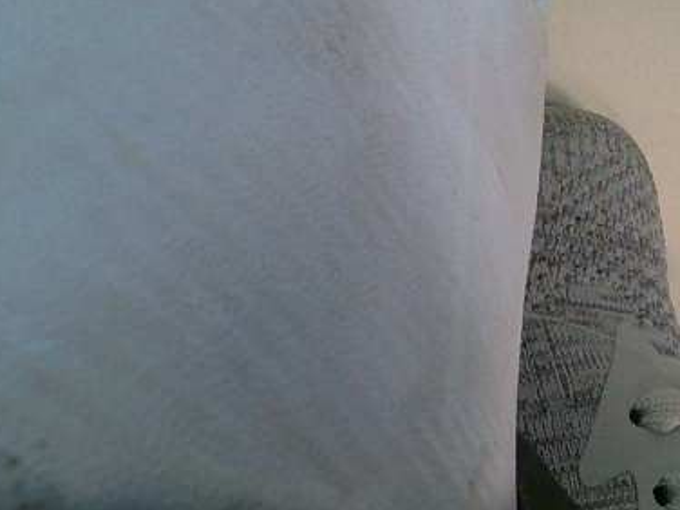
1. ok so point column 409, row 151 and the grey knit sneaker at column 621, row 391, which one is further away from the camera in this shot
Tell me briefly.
The grey knit sneaker at column 621, row 391 is farther.
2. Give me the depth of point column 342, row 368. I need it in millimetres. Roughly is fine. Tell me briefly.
It's about 68 millimeters away.
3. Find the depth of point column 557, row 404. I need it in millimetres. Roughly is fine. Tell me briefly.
Depth: 119 millimeters.
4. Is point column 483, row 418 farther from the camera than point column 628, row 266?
Nope.
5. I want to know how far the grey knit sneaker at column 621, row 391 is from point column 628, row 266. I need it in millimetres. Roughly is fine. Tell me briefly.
36 millimeters or so.
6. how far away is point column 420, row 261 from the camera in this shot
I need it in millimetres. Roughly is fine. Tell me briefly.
Close to 72 millimeters.
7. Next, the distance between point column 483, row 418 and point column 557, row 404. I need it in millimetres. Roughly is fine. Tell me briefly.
52 millimeters or so.
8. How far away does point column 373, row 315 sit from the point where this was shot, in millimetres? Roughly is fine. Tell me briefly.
69 millimeters, roughly.
